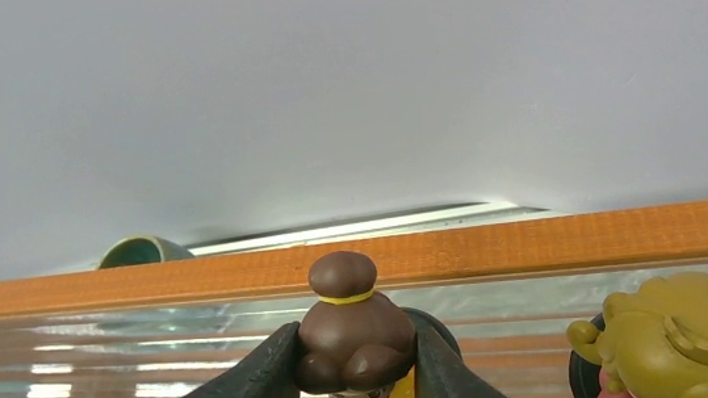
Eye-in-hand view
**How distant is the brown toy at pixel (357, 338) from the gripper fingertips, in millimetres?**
Around 24 millimetres.

